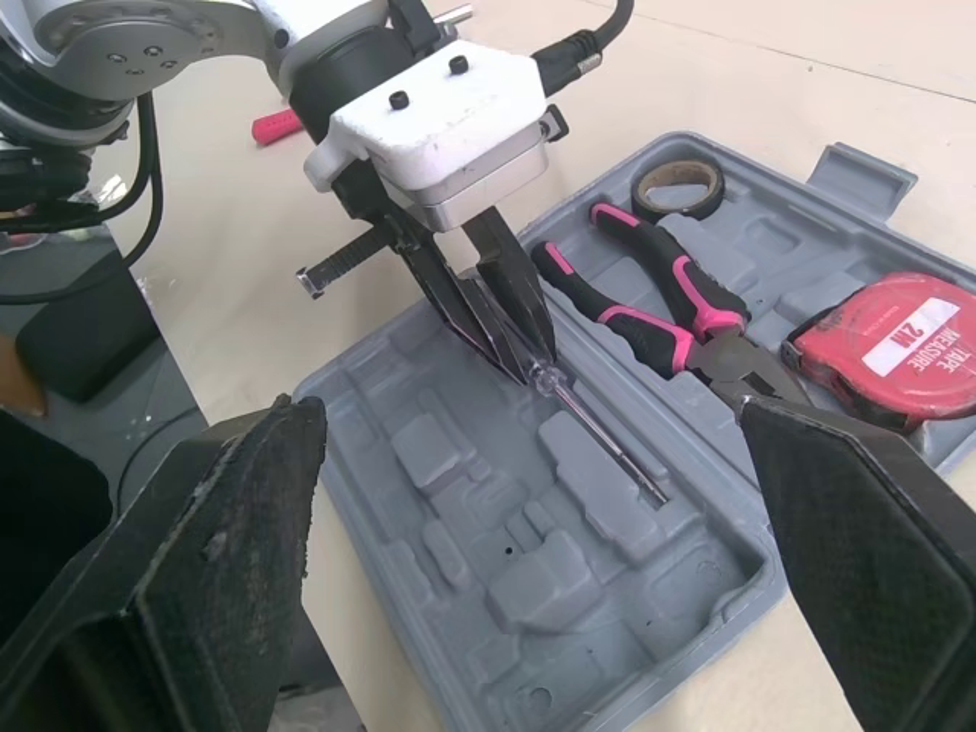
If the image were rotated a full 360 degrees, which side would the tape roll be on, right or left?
right
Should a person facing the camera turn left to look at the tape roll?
yes
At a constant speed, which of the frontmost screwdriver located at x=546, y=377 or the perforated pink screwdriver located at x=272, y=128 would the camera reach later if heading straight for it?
the perforated pink screwdriver
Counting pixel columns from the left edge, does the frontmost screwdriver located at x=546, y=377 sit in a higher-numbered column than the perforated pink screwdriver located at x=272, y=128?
yes
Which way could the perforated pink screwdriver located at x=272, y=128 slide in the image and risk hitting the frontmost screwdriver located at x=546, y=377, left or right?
right
